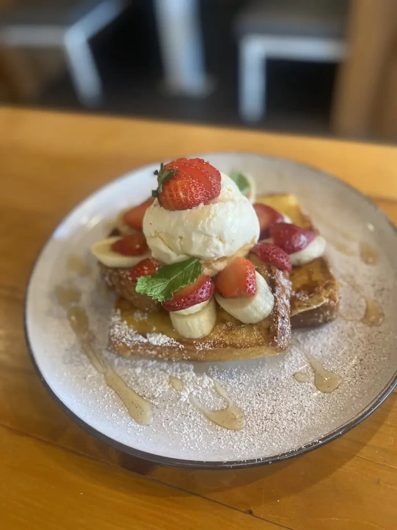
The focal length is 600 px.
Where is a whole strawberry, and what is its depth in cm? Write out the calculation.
Location: (186, 183)
Opposite edges: (153, 191), (220, 177)
Size in the image = √((220 − 153)² + (191 − 177)²) = 68 px
Physical size ≈ 4.0 cm
Depth = focal length × physical size / size in the image = 600 × 4.0 / 68 = 35.3 cm
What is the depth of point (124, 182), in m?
0.495
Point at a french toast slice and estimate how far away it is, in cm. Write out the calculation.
Location: (220, 337)
Opposite edges: (109, 340), (288, 322)
Size in the image = √((288 − 109)² + (340 − 322)²) = 180 px
Physical size ≈ 11.3 cm
Depth = focal length × physical size / size in the image = 600 × 11.3 / 180 = 37.7 cm
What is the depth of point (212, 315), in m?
0.382
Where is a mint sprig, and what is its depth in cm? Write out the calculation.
Location: (170, 279)
Opposite edges: (137, 292), (201, 265)
Size in the image = √((201 − 137)² + (292 − 265)²) = 69 px
Physical size ≈ 4.3 cm
Depth = focal length × physical size / size in the image = 600 × 4.3 / 69 = 37.4 cm
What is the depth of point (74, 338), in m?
0.403
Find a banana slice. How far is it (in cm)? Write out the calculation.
Location: (249, 304)
Opposite edges: (225, 310), (273, 296)
Size in the image = √((273 − 225)² + (310 − 296)²) = 50 px
Physical size ≈ 3.1 cm
Depth = focal length × physical size / size in the image = 600 × 3.1 / 50 = 37.2 cm
